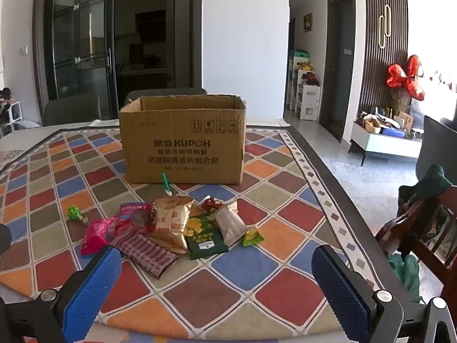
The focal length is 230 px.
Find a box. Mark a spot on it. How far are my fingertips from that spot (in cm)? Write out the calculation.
Where the fingertips would meet: at (218, 240), depth ≈ 12.9 cm
Box: at (183, 139), depth ≈ 40.4 cm
Forward = object depth - fingertip depth = 40.4 - 12.9 = 27.5 cm
Right of the fingertips ≈ -6.0 cm
Down from the fingertips ≈ -10.2 cm
Total distance = sqrt(forward^2 + right^2 + down^2) = sqrt(27.5^2 + (-6.0)^2 + (-10.2)^2) = 29.9 cm
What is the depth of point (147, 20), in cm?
298.7
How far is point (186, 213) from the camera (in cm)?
31.0
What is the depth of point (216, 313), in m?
0.217
